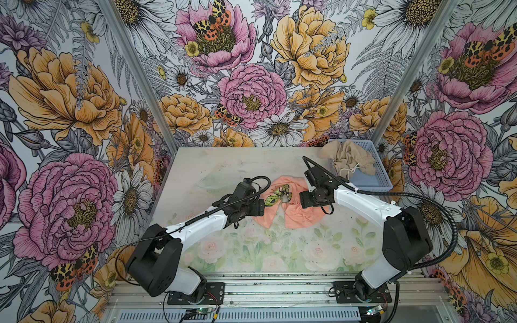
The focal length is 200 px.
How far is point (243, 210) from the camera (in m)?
0.720
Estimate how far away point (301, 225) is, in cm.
92.3
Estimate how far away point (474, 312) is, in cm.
66.0
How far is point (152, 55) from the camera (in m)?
0.864
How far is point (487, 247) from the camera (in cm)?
62.3
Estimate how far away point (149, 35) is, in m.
0.812
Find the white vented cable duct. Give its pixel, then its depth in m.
(338, 315), 0.717 m
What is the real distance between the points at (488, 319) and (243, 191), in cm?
84.4
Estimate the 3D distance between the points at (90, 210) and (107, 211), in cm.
7.5
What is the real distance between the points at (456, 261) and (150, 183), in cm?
130.5
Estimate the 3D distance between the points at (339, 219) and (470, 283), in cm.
45.3
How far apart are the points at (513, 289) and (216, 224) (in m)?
0.837
